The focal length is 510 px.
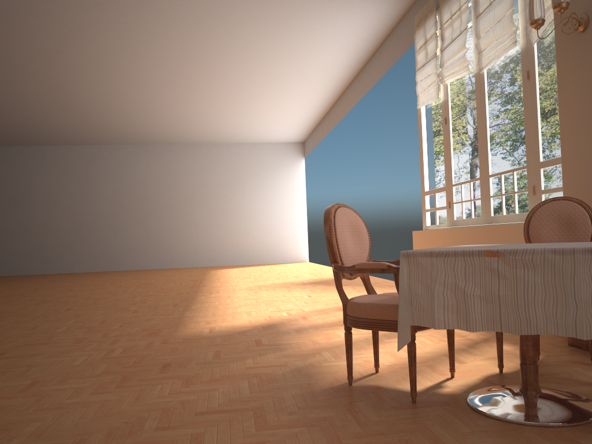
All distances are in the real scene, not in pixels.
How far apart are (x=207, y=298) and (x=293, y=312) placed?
2.05 m

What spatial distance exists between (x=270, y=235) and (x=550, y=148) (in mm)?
13069

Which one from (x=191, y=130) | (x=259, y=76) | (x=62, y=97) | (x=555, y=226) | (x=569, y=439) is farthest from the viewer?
(x=191, y=130)

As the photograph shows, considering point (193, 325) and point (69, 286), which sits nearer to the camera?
point (193, 325)

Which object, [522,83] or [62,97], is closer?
[522,83]

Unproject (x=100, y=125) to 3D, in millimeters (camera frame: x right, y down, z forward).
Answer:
(-5204, -2734, 13673)

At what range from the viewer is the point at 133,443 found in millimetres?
1928

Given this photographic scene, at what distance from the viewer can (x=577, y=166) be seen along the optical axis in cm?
312

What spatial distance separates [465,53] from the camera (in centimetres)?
539

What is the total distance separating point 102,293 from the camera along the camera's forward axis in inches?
330

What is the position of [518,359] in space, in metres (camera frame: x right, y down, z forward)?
(1.29, 0.76, 2.97)

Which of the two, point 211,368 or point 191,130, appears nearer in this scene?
point 211,368

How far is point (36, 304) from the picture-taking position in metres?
7.00

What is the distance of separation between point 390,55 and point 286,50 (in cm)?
180

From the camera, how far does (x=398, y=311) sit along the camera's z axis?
7.54ft

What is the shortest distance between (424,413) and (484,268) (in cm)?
68

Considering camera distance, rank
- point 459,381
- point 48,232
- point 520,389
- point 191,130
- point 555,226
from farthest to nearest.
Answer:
1. point 48,232
2. point 191,130
3. point 555,226
4. point 459,381
5. point 520,389

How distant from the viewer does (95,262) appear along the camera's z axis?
634 inches

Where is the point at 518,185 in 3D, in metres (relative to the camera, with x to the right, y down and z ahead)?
(2.02, -0.38, 4.64)

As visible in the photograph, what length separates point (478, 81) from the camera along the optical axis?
17.3 feet

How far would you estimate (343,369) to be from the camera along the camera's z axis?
290cm

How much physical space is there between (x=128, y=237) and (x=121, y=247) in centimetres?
38

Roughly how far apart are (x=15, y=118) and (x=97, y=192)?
12.9 feet
